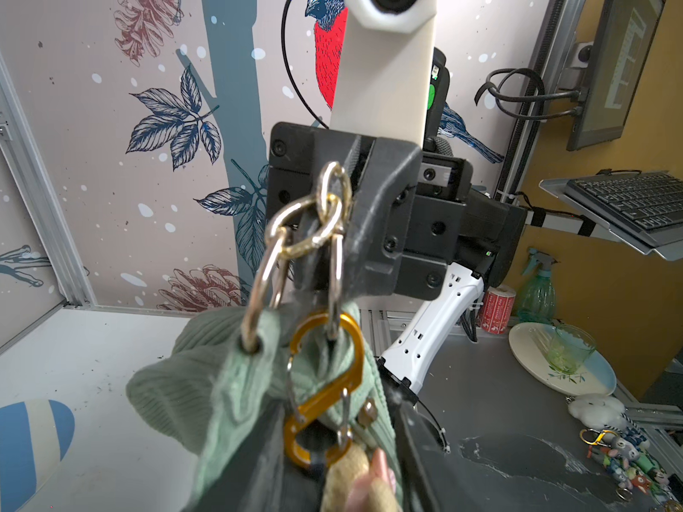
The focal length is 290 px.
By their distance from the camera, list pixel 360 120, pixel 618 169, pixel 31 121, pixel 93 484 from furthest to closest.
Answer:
1. pixel 618 169
2. pixel 31 121
3. pixel 93 484
4. pixel 360 120

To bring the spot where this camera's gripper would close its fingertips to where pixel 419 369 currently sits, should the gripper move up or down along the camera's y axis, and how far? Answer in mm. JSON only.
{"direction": "down", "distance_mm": 106}

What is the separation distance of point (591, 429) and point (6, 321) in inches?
48.06

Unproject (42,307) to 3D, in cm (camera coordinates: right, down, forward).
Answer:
(-74.2, 11.9, 71.7)

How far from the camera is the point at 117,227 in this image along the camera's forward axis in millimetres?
689

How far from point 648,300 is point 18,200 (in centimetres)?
161.5

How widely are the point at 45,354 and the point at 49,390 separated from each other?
0.106 meters

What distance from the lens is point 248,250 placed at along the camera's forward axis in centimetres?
71.1

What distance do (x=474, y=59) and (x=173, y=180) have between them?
2.134ft

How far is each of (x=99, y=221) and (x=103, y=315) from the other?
0.214 metres

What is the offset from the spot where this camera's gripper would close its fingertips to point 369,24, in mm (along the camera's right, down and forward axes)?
(10, -132, 13)

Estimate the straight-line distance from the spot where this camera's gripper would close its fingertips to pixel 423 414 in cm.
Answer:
51.8

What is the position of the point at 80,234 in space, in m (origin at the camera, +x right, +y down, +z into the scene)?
(-0.638, -0.050, 0.702)

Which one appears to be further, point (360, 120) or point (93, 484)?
point (93, 484)

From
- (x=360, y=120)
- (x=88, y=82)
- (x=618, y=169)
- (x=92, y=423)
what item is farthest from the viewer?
(x=618, y=169)

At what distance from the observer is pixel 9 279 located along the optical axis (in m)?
0.647

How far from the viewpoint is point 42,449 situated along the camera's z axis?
44.8 centimetres

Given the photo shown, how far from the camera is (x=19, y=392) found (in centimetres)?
52.5

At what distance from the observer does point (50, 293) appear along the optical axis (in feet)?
2.415

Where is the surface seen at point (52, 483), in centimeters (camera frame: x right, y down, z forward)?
(-41.3, 30.5, 41.7)

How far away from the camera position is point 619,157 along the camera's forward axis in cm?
63.4

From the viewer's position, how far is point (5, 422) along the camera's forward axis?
1.559 ft

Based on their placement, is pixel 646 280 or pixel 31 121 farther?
pixel 646 280

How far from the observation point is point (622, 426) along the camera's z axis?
1.708 ft

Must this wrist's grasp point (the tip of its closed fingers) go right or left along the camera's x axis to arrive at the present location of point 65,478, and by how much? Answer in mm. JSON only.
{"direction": "left", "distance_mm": 402}

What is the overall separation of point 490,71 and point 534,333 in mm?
586

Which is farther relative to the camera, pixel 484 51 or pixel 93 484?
pixel 484 51
